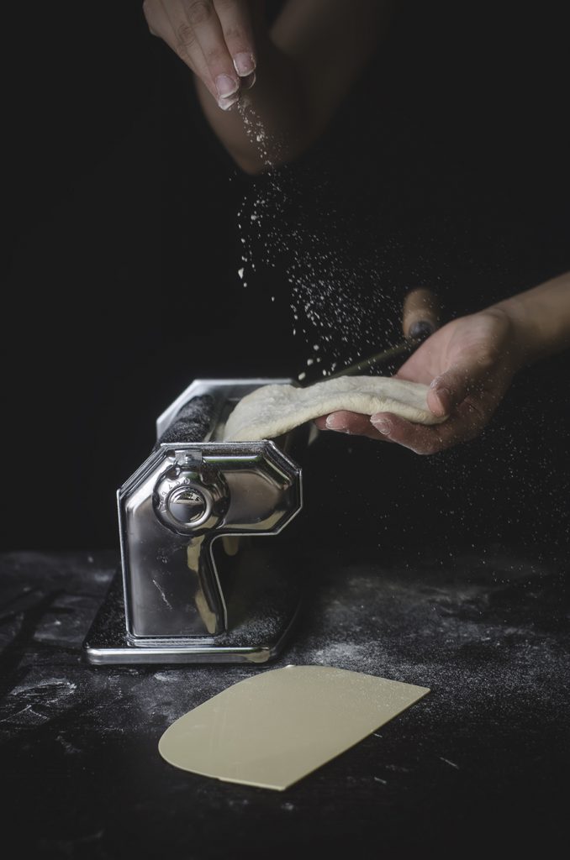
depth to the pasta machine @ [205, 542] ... 760 mm
